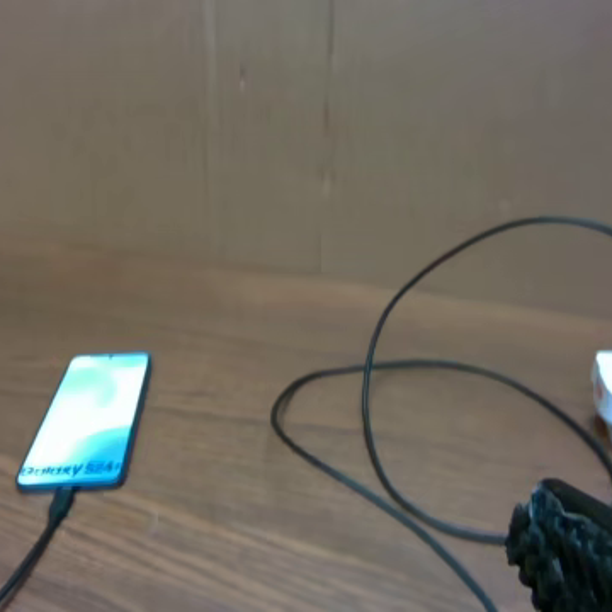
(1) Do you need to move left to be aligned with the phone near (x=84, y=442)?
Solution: Yes
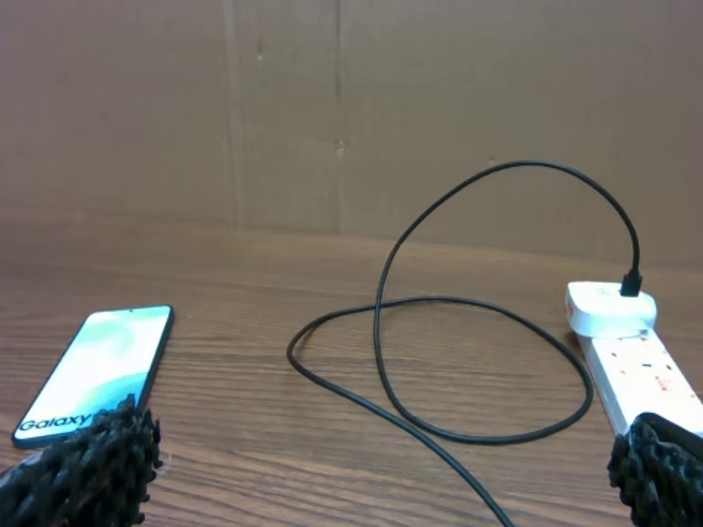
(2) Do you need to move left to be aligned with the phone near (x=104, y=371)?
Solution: Yes
